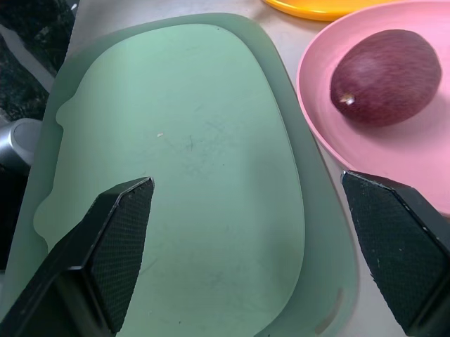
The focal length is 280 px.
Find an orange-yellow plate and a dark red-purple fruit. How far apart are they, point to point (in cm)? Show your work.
Orange-yellow plate: at (327, 10), depth ≈ 25.8 cm
Dark red-purple fruit: at (384, 81), depth ≈ 16.1 cm
Difference across the image ≈ 9.7 cm
Depth difference = 25.8 − 16.1 = 9.7 cm
Straight-line distance = √(difference across the image² + depth difference²) = √(9.7² + 9.7²) = 13.7 cm
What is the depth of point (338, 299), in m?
0.151
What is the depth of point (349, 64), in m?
0.177
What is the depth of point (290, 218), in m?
0.175
